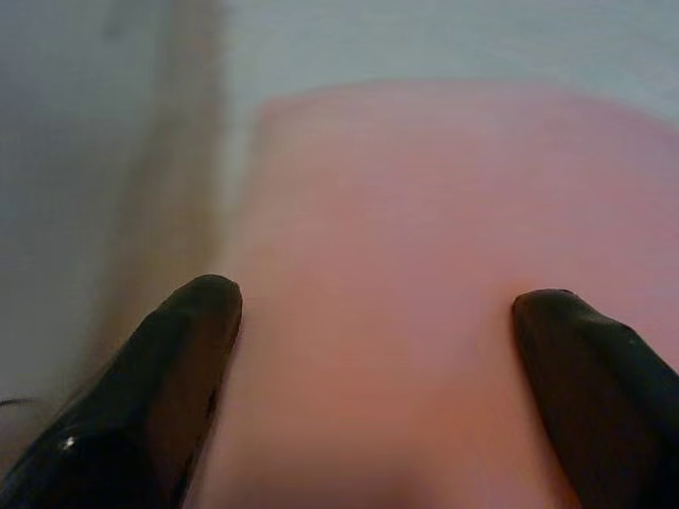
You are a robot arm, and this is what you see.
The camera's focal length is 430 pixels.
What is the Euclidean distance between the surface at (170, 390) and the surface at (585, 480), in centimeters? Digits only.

6.9

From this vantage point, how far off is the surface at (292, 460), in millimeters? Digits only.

81

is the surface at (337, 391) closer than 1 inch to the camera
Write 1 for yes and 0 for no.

0

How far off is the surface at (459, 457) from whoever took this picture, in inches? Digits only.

3.2

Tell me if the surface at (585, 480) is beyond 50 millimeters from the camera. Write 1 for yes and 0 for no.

1

